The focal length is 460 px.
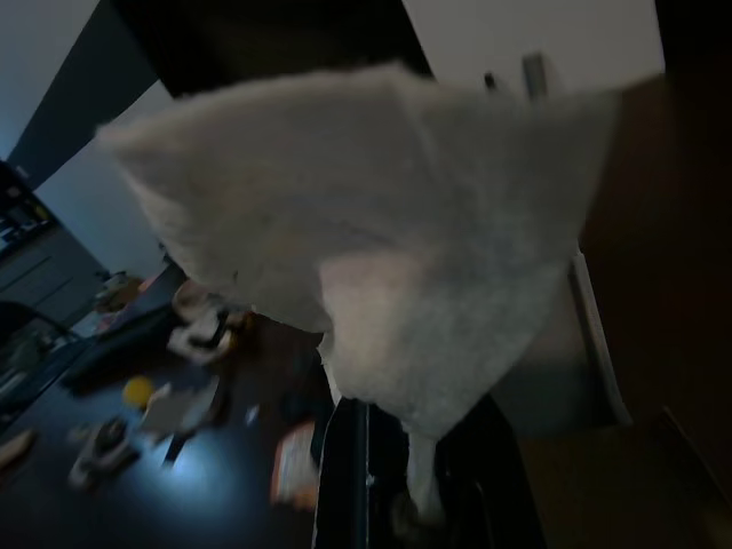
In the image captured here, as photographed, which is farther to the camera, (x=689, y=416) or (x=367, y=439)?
(x=689, y=416)

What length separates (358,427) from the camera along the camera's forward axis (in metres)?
0.068

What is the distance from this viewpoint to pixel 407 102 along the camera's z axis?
0.068 m

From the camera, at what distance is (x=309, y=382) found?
437 mm

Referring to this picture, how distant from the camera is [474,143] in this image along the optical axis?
0.240 feet

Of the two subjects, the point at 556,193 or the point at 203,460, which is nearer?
the point at 556,193

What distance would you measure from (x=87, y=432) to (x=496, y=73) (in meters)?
0.782

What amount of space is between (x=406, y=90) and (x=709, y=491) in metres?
0.240

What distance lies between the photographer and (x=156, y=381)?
2.023ft

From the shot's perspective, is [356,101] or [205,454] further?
[205,454]

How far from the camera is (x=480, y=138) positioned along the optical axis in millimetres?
73

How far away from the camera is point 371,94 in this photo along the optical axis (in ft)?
0.220

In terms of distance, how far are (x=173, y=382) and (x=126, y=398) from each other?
81 mm

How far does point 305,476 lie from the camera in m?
0.340

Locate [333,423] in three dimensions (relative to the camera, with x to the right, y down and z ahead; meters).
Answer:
(-0.005, 0.024, 0.071)

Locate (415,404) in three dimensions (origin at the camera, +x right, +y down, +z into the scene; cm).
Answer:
(0.7, 2.0, 6.8)

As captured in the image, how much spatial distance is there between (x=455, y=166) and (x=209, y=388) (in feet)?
1.684

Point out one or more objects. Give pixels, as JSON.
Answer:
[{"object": "tissue", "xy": [389, 241]}]
